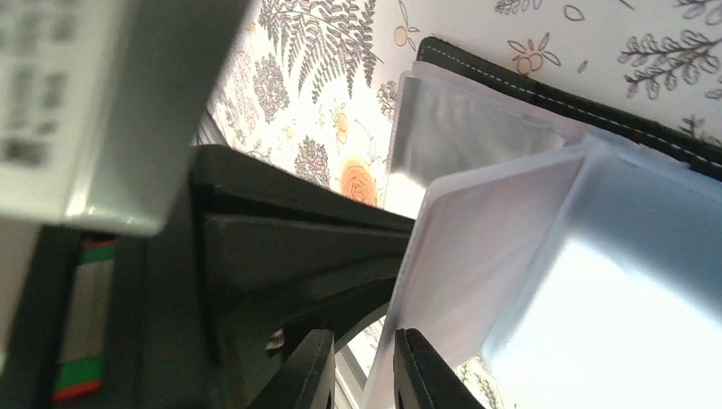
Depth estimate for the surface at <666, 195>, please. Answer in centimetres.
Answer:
I'd estimate 9.3 centimetres.
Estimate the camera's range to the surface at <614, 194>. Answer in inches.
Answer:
About 4.0 inches from the camera.
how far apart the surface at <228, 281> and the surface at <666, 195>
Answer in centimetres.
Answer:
Roughly 10.3 centimetres.
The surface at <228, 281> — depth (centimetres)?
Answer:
Around 7.0 centimetres.
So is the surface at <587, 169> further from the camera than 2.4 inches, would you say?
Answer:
yes
